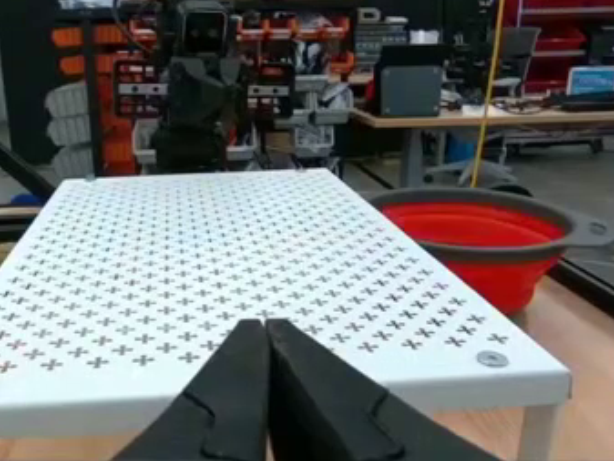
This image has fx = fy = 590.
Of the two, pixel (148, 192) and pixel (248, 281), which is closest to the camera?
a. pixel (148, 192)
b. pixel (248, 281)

b.

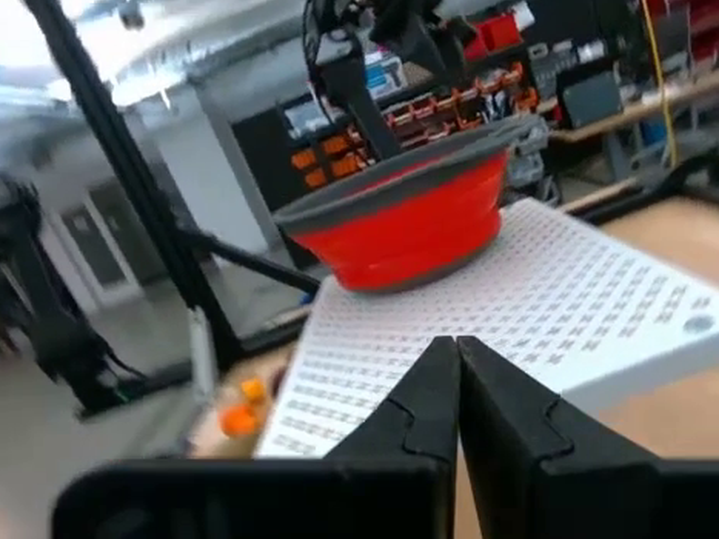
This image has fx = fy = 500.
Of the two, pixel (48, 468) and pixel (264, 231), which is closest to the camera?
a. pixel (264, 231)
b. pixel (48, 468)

b.

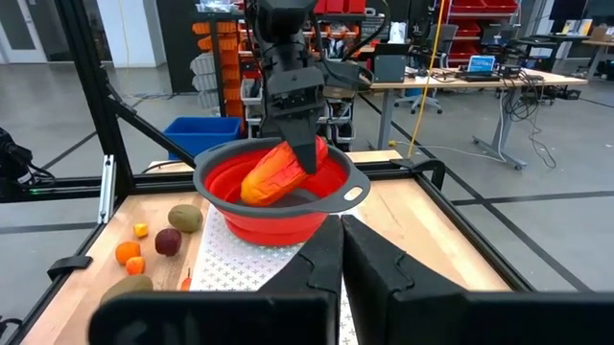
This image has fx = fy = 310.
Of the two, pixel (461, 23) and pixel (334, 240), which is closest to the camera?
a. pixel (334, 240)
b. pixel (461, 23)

a.

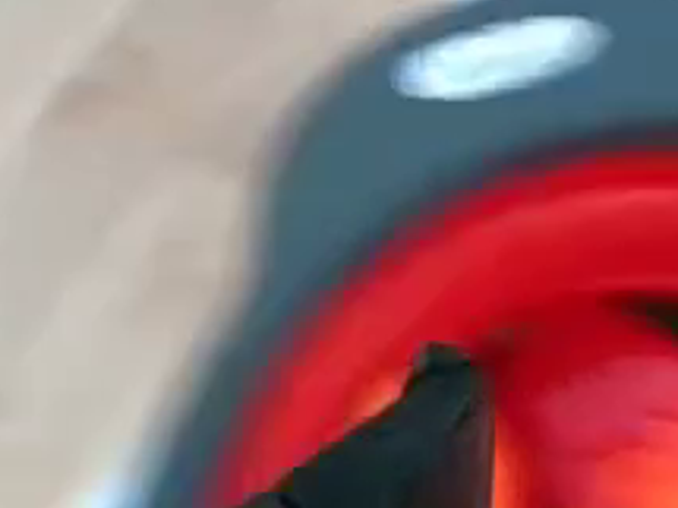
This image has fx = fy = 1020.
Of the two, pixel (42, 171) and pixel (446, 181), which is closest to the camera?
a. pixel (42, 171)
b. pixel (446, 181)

b.

